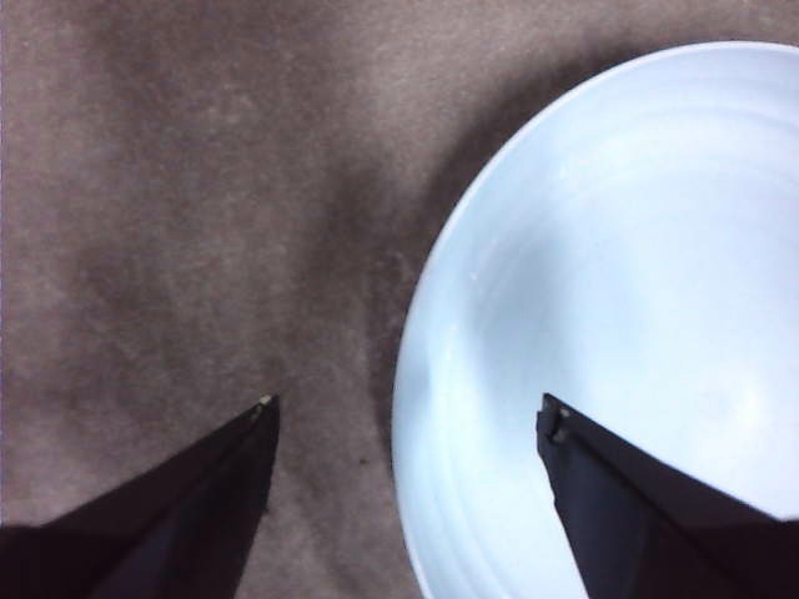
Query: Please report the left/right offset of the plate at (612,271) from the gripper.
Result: 61 millimeters to the right
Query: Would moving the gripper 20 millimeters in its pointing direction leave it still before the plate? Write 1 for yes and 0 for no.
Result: 1
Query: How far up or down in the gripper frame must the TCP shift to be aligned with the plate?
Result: 20 millimeters up
